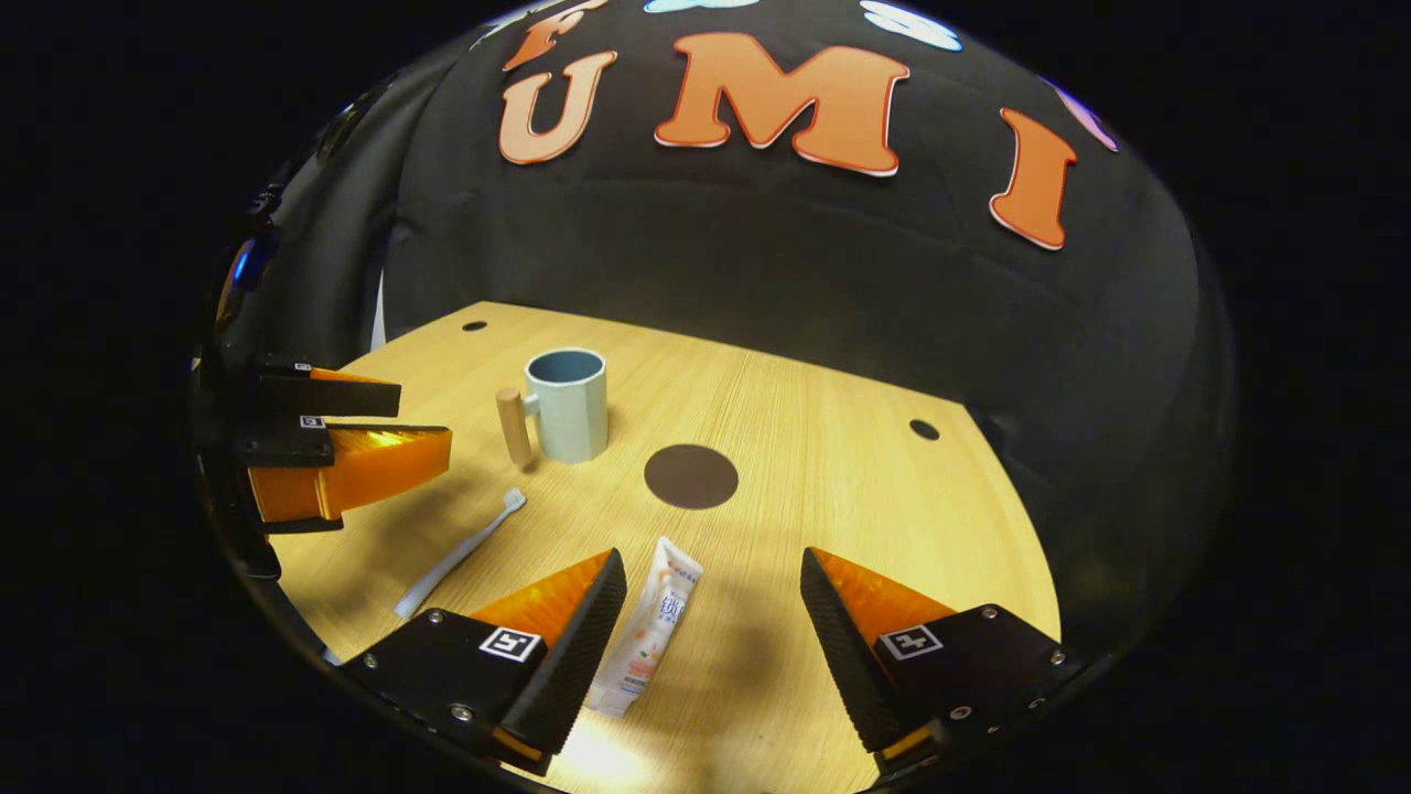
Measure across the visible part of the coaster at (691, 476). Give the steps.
Actual size ≈ 8.7 cm
Opposite edges: (645, 477), (738, 477)
Size in pixels = 738 − 645 = 93 px
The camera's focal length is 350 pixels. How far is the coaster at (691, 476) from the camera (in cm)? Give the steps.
Depth = focal length × actual size ÷ size in pixels = 350 × 8.7 ÷ 93 = 32.7 cm
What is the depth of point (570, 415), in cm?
28.4
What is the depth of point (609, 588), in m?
0.116
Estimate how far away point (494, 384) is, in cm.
41.6
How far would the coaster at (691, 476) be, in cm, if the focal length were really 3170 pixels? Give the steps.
Depth = focal length × actual size ÷ size in pixels = 3170 × 8.7 ÷ 93 = 296.5 cm
